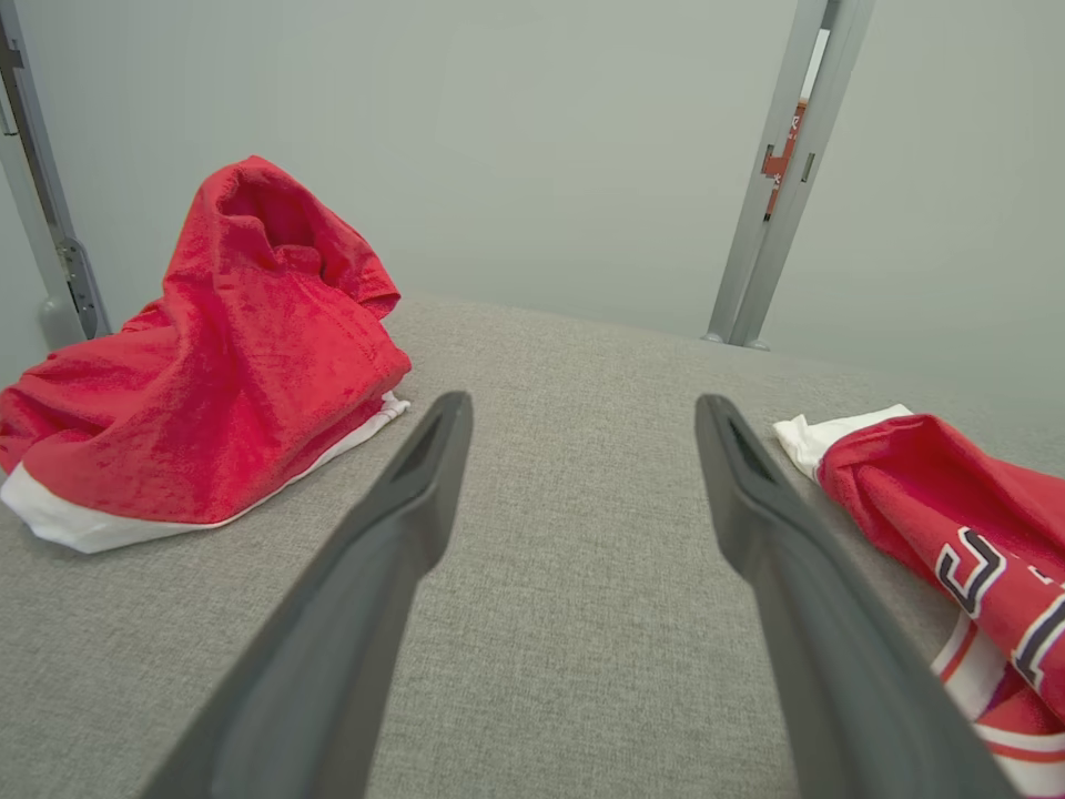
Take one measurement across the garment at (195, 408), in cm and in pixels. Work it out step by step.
Real size ≈ 19.9 cm
Opposite edges: (65, 544), (360, 238)
Size in pixels = √((360 − 65)² + (544 − 238)²) = 425 px
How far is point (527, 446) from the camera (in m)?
0.300
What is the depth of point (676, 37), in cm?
60.5
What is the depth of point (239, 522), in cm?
23.8
